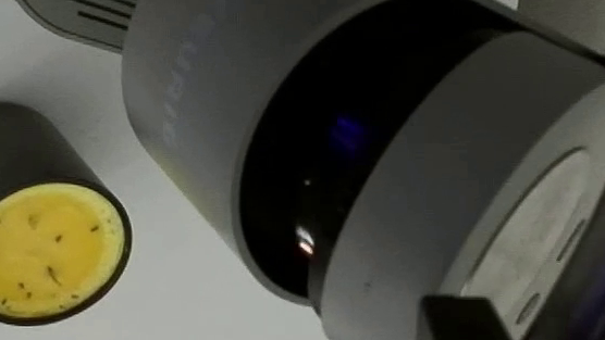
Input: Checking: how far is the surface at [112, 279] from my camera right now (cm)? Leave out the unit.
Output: 44.8
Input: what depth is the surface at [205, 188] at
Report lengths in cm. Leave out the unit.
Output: 24.5
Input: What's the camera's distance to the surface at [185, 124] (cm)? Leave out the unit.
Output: 24.9
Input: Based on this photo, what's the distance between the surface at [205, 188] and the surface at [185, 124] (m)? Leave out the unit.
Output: 0.021
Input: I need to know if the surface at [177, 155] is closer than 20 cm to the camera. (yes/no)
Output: No
